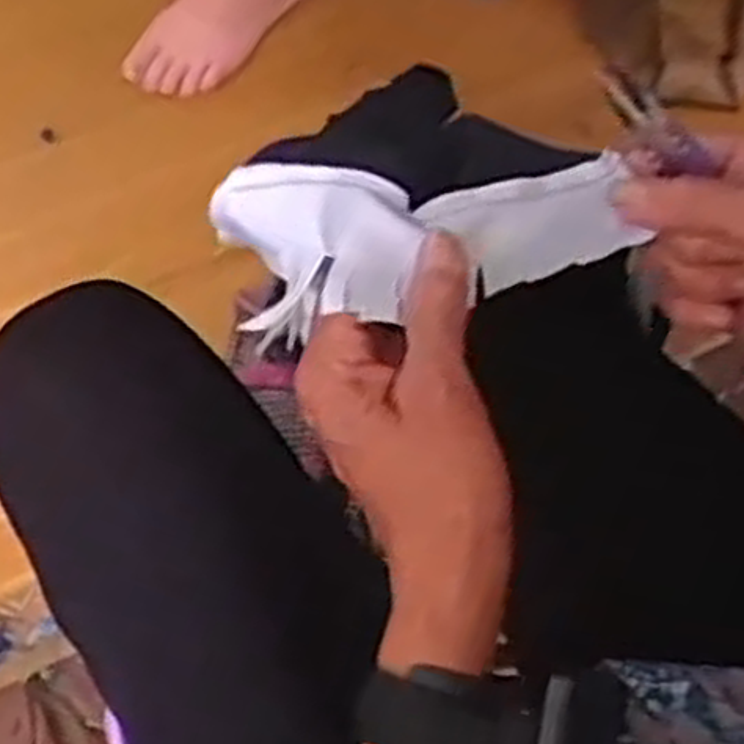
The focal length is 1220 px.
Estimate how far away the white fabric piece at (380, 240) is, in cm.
45.7
